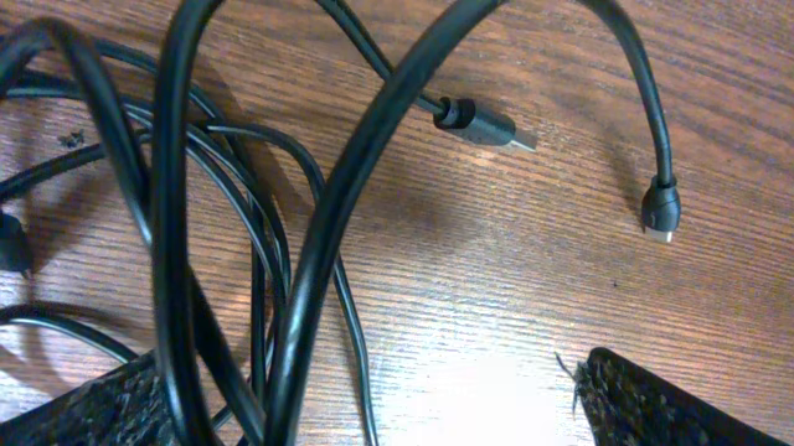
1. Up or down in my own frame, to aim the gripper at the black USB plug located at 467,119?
For pointing at the black USB plug located at 467,119, the required vertical shift in the tool frame is up.
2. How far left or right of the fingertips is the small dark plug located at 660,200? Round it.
Centering the tool tip on the small dark plug located at 660,200 calls for a sideways translation of 9 cm right.
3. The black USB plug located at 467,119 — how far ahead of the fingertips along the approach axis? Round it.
The along-axis distance from the fingertips to the black USB plug located at 467,119 works out to 4 cm.
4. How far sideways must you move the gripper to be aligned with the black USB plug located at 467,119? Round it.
The TCP must translate sideways to align with the black USB plug located at 467,119, by 2 cm right.
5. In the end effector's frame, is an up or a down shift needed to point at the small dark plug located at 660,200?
For pointing at the small dark plug located at 660,200, the required vertical shift in the gripper's own frame is up.
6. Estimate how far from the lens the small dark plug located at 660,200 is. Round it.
In this image, the depth of the small dark plug located at 660,200 is roughly 13 cm.
